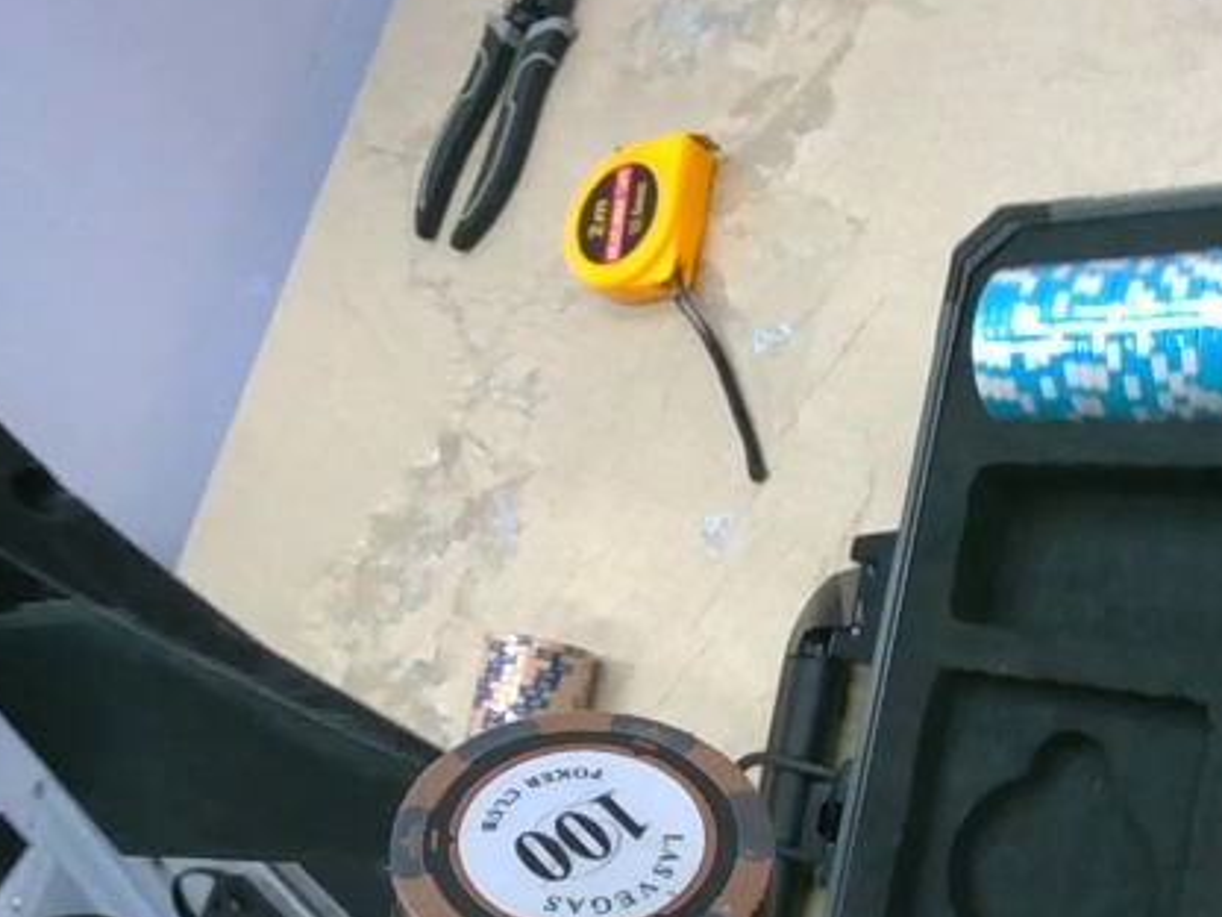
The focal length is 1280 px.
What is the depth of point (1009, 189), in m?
0.391
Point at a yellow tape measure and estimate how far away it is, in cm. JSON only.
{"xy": [635, 236], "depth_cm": 46.7}
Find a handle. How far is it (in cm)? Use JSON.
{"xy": [547, 36], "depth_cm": 54.2}
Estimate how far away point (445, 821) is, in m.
0.135
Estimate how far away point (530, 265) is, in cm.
53.5
